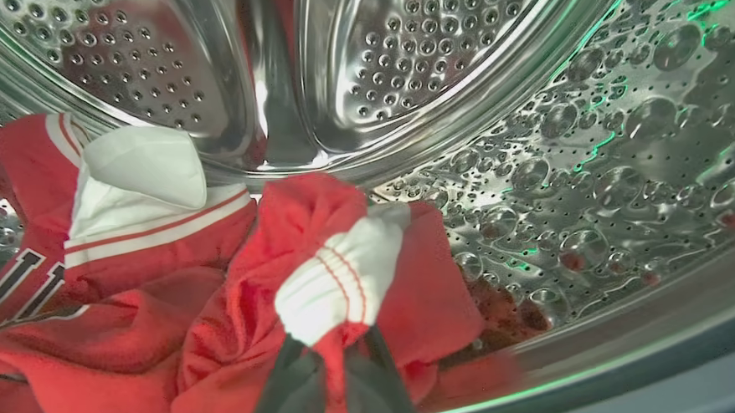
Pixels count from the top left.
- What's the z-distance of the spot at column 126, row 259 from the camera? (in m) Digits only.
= 0.237
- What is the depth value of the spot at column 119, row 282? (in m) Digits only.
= 0.230
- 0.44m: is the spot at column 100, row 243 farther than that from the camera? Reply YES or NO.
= NO
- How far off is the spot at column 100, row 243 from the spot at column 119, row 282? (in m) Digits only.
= 0.027
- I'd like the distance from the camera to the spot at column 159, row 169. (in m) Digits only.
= 0.268
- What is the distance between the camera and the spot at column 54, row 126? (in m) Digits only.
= 0.272
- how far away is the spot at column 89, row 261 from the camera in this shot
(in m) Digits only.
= 0.229
